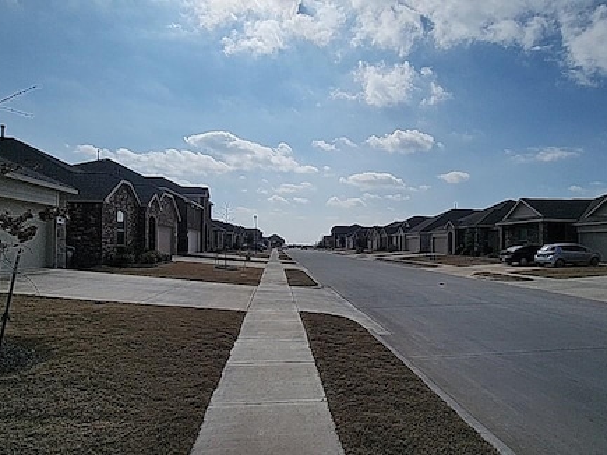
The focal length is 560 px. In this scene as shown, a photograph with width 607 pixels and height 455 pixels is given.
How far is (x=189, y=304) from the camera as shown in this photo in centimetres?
1351

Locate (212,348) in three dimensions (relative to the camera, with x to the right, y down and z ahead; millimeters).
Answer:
(-1368, 1827, 8482)

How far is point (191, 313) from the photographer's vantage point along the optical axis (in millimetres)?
11930

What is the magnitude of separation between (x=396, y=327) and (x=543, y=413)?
238 inches

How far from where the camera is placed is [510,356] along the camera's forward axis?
8537 millimetres

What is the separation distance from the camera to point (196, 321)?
1075 cm

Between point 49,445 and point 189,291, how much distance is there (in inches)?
494

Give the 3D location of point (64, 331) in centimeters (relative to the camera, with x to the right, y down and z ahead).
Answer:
(-375, 164, 891)

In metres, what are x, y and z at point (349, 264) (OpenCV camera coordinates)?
(3.57, 2.86, 42.86)

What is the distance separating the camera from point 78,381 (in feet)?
20.2

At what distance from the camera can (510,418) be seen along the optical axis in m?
5.57

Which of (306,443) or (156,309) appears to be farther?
(156,309)

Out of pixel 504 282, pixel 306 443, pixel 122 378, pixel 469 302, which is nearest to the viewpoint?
pixel 306 443

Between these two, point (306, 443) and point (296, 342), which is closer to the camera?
point (306, 443)

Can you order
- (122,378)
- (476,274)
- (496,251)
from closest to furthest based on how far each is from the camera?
(122,378)
(476,274)
(496,251)

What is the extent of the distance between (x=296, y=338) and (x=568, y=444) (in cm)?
546

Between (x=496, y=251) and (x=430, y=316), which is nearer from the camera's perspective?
(x=430, y=316)

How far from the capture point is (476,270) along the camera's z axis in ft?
108

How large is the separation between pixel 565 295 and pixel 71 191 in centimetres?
1905

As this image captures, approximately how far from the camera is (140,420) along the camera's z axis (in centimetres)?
503

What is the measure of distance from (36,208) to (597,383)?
19.3 m

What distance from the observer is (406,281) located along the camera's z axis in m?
24.5

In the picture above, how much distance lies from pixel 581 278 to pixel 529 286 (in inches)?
162
